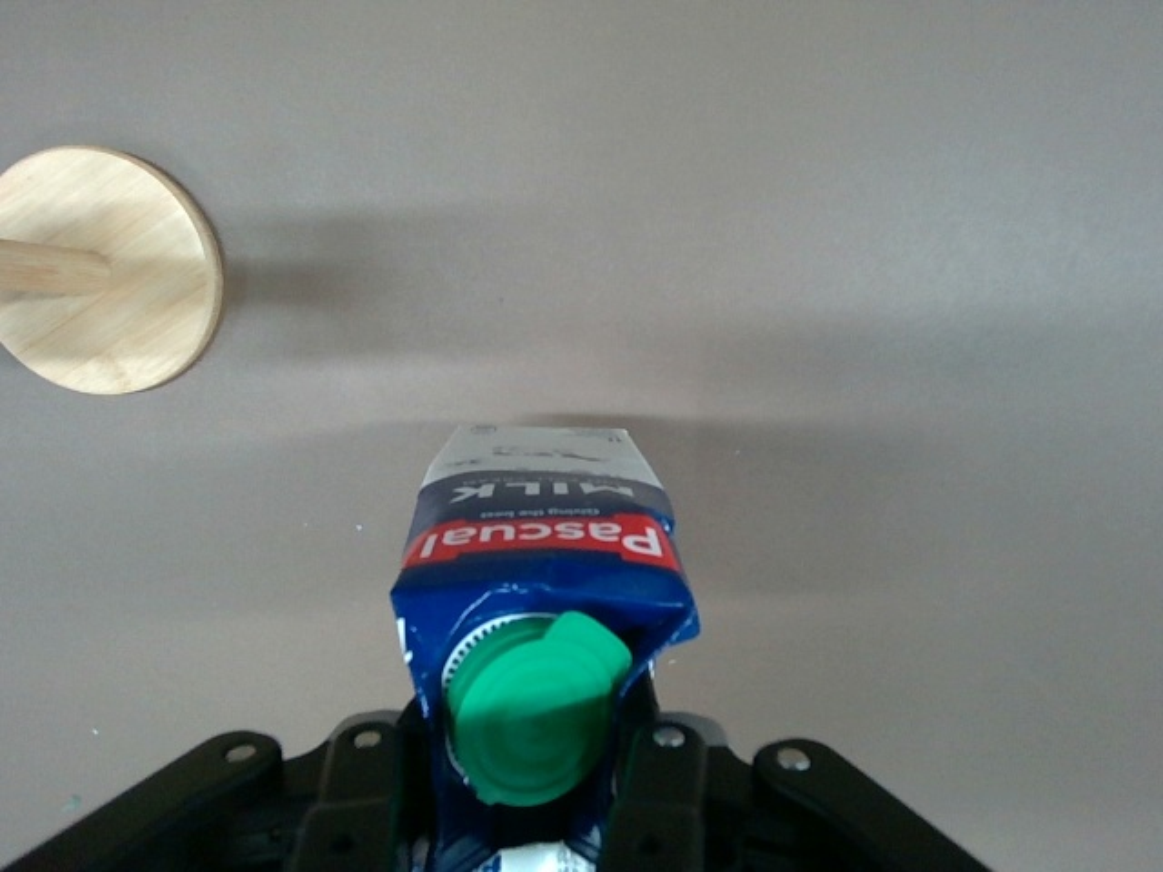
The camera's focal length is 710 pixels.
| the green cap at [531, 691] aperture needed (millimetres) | 29 |
